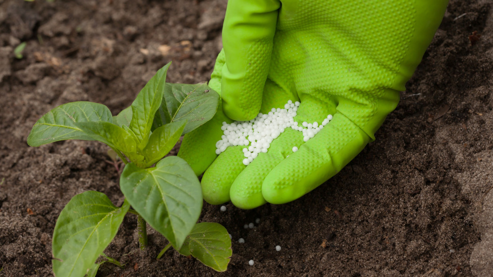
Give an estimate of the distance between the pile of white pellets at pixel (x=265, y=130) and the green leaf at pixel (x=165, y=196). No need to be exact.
10 cm
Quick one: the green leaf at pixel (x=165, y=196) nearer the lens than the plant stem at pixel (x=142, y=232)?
Yes
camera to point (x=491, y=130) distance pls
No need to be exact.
36 cm
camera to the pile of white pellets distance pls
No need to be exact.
36 cm
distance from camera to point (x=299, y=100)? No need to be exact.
38 cm
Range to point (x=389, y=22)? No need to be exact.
33 cm
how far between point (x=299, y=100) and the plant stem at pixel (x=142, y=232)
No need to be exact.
14 cm
